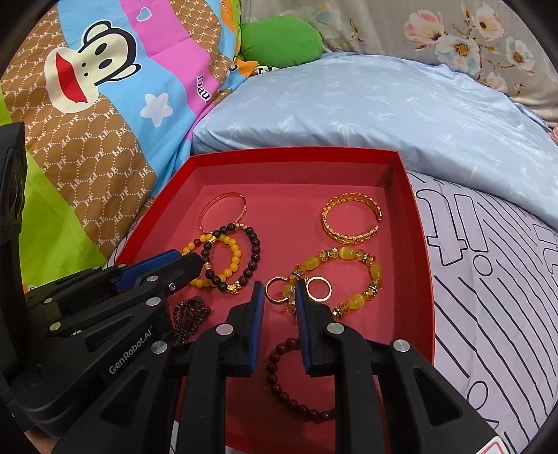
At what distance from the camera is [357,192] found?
216 millimetres

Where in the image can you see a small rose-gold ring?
(276, 290)

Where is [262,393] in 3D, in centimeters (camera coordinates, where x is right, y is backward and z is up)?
(-1.2, -11.8, -10.7)

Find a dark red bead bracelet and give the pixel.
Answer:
(282, 381)

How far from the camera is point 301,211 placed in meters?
0.215

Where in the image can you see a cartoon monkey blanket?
(87, 115)

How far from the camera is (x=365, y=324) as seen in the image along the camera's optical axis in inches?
5.37

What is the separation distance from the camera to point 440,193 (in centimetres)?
19.4

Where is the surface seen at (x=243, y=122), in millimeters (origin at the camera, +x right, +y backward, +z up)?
(-59, -310, 181)

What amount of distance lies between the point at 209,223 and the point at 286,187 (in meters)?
0.095

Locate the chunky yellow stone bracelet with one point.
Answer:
(348,276)

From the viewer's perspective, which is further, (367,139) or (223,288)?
(367,139)

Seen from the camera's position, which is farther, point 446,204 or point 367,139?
point 367,139

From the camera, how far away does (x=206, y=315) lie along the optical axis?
15.8 cm

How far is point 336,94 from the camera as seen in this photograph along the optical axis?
1.100 ft

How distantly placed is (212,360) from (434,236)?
0.666 feet

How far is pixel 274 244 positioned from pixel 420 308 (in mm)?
133

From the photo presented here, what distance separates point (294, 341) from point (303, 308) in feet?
0.187

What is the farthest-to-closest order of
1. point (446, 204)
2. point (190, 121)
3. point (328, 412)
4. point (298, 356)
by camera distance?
point (190, 121) → point (446, 204) → point (298, 356) → point (328, 412)

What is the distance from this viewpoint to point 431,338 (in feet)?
0.260

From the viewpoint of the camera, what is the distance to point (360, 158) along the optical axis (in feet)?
0.641
